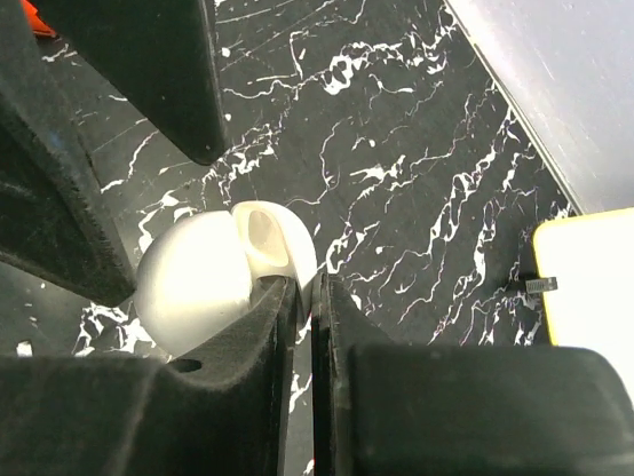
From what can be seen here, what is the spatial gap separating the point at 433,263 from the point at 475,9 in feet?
0.94

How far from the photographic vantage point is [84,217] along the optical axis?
92 mm

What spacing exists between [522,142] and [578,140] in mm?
77

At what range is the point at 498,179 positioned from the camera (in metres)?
0.46

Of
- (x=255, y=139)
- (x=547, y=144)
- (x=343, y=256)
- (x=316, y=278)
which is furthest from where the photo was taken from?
(x=547, y=144)

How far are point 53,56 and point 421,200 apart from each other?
291 millimetres

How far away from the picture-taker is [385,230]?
37.2cm

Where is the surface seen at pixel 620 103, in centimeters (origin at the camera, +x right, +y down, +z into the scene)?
(32.0, -14.2, 45.7)

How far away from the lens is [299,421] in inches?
12.16

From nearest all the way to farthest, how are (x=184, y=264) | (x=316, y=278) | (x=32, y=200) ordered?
(x=32, y=200)
(x=184, y=264)
(x=316, y=278)

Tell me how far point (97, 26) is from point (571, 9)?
459mm

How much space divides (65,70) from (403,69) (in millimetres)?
277

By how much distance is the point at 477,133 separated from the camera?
0.45 m

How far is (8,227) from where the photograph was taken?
0.10m

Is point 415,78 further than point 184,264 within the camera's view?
Yes

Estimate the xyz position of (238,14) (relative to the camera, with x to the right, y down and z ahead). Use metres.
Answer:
(-0.058, -0.165, 0.330)

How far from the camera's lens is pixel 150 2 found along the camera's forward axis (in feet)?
0.42

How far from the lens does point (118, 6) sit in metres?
0.13

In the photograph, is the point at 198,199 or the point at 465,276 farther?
the point at 465,276

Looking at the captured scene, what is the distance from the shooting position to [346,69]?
14.77 inches

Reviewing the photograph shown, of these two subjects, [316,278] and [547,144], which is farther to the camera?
[547,144]

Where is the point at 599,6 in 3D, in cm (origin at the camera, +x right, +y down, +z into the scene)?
(26.8, -22.0, 41.2)
